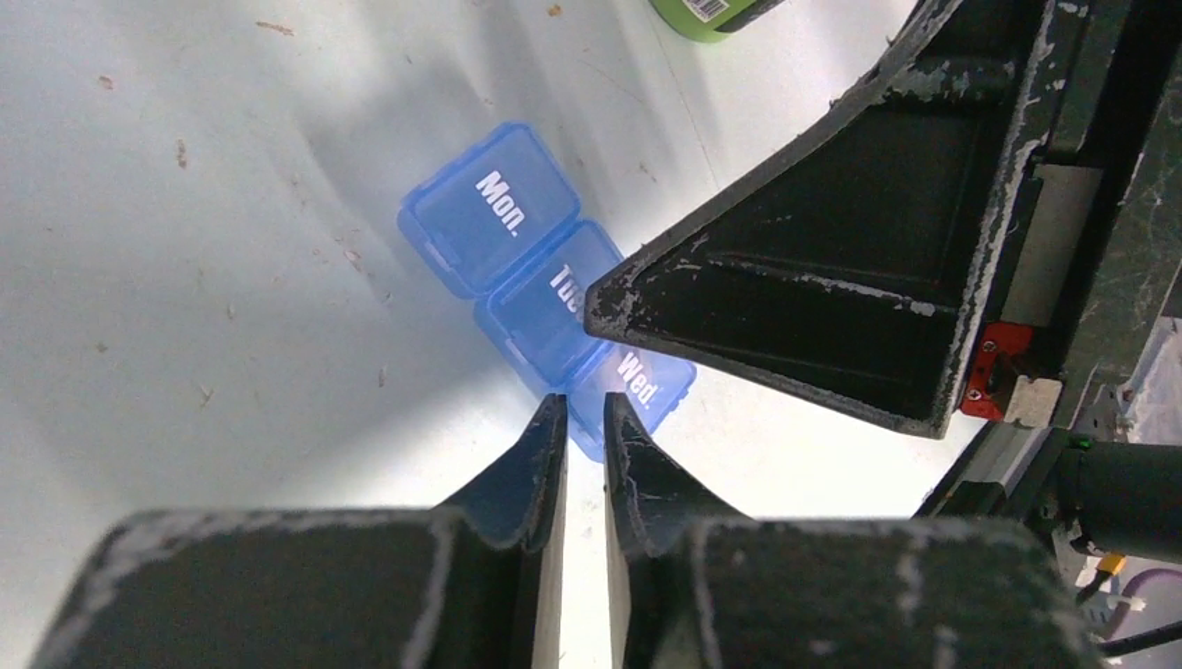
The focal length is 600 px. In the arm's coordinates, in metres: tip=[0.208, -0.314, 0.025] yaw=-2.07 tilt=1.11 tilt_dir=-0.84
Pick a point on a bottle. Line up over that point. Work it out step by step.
Bottle: pixel (703, 27)
Going straight down, the gripper lands at: (582, 411)
Gap right in the picture ~ 0.053 m
Gap up in the picture ~ 0.130 m
Picture right, in the arm's axes = (cos(yaw), sin(yaw)) = (cos(-2.07), sin(-2.07)) = (-0.479, -0.878)
Picture up, in the arm's axes = (-sin(yaw), cos(yaw)) = (0.878, -0.479)
Move = gap right * picture right + gap up * picture up = 0.053 * (-0.479, -0.878) + 0.130 * (0.878, -0.479) = (0.089, -0.109) m
Target = tip + move = (0.208, -0.314) + (0.089, -0.109) = (0.297, -0.423) m
Distance to move = sqrt(0.089**2 + (-0.109)**2) = 0.141 m
Already lined up (within 0.02 m)? 0.141 >= 0.02, so no
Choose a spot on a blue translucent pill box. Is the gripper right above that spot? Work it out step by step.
Blue translucent pill box: pixel (489, 223)
Going straight down, the gripper lands at: (582, 411)
Gap right in the picture ~ -0.028 m
Gap up in the picture ~ 0.044 m
Picture right, in the arm's axes = (cos(yaw), sin(yaw)) = (cos(-2.07), sin(-2.07)) = (-0.479, -0.878)
Picture up, in the arm's axes = (-sin(yaw), cos(yaw)) = (0.878, -0.479)
Move = gap right * picture right + gap up * picture up = -0.028 * (-0.479, -0.878) + 0.044 * (0.878, -0.479) = (0.052, 0.004) m
Target = tip + move = (0.208, -0.314) + (0.052, 0.004) = (0.260, -0.310) m
Distance to move = sqrt(0.052**2 + 0.004**2) = 0.052 m
Lined up (within 0.02 m)? 0.052 >= 0.02, so no
